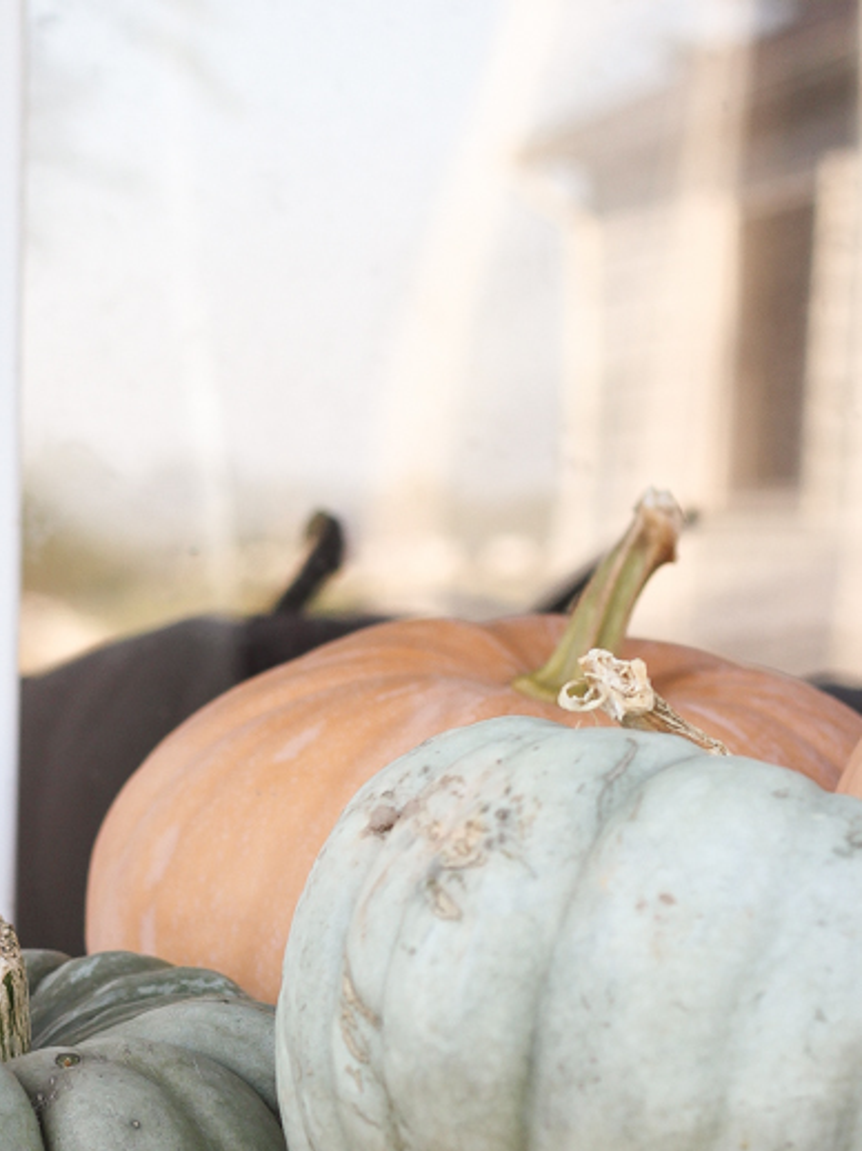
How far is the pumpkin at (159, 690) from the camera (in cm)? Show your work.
Opposite edges: (341, 524), (18, 889)
Real size: about 20.6 cm
Apparent size = sqrt((341 - 18)^2 + (889 - 524)^2) = 487 px
Focal length: about 5560 px
Distance = focal length * real size / apparent size = 5560 * 20.6 / 487 = 235.2 cm
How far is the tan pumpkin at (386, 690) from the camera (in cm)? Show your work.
Opposite edges: (90, 946), (803, 684)
Real size: about 28.3 cm
Apparent size = sqrt((803 - 90)^2 + (946 - 684)^2) = 760 px
Distance = focal length * real size / apparent size = 5560 * 28.3 / 760 = 207.0 cm
